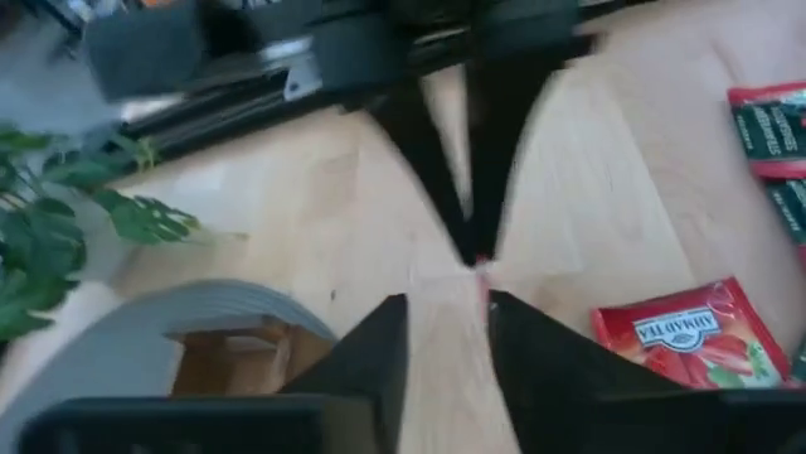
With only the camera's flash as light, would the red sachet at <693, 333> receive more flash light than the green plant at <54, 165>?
yes
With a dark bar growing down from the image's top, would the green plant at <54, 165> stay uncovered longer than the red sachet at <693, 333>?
no
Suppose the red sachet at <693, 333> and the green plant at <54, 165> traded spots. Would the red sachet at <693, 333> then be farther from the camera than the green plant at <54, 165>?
yes
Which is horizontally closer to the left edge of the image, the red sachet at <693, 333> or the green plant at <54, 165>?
the green plant
